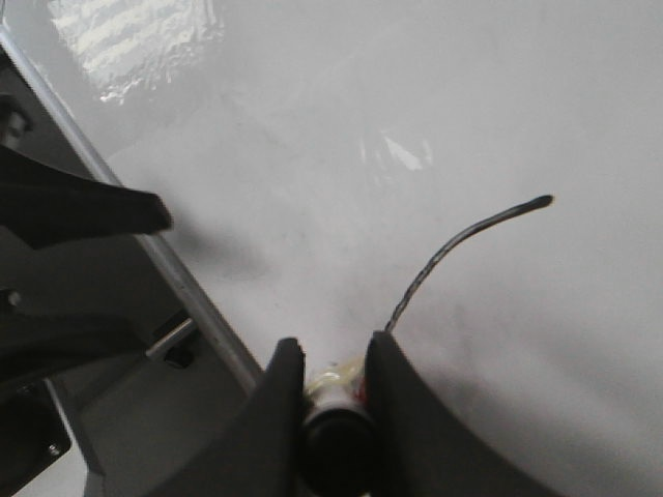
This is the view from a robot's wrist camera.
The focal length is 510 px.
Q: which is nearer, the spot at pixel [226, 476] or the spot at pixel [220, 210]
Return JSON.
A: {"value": "spot at pixel [226, 476]"}
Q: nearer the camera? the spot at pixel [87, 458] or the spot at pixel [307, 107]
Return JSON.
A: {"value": "spot at pixel [307, 107]"}
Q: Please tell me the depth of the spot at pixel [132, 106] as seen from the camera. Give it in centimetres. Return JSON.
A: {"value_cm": 39.5}
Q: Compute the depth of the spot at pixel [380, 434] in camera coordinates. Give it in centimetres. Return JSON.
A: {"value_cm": 8.8}
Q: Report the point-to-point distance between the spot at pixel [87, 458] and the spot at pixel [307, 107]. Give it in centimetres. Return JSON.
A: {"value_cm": 33.5}
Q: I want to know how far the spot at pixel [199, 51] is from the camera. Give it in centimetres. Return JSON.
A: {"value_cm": 32.6}
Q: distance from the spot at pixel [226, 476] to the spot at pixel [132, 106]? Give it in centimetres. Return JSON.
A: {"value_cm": 38.4}
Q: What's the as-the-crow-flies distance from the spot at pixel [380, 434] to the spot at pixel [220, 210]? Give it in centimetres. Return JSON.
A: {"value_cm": 24.0}
